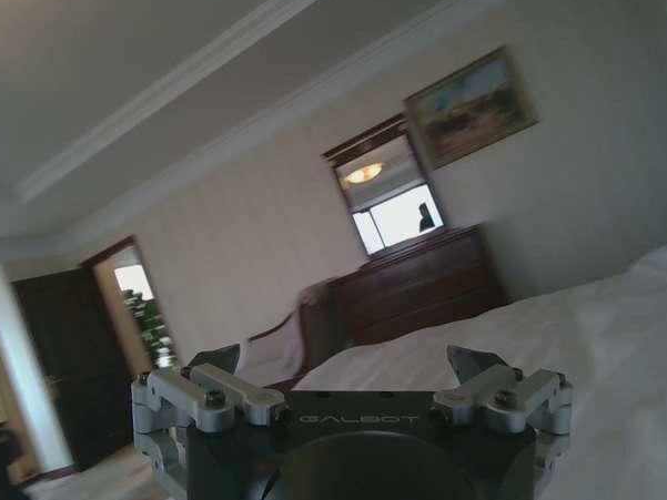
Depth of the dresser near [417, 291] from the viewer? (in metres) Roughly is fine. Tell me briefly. Close to 3.1 meters.
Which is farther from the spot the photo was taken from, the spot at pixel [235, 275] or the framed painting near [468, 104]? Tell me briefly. Looks like the spot at pixel [235, 275].
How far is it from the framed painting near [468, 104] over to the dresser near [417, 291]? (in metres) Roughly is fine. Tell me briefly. roughly 1.5 meters
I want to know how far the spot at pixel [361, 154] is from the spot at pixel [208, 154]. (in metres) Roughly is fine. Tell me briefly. Best guess: 1.5 meters.
